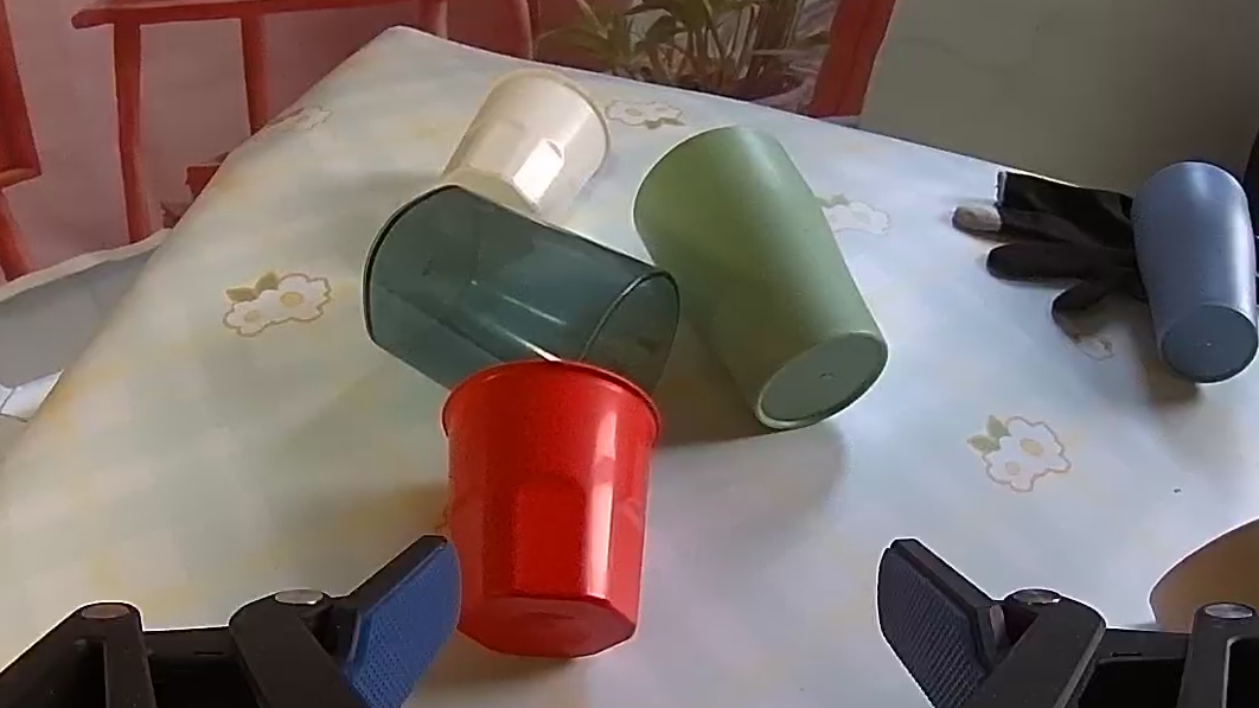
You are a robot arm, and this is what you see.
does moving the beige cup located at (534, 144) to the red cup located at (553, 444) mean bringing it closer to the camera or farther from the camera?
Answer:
closer
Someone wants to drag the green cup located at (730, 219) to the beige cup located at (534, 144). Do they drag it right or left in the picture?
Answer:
left
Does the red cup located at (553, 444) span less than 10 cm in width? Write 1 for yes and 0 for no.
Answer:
1
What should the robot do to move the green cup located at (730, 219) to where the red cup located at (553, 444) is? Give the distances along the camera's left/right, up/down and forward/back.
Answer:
left: 5.2 cm, then down: 7.0 cm, then back: 8.9 cm
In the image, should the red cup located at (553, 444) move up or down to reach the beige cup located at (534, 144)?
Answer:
up
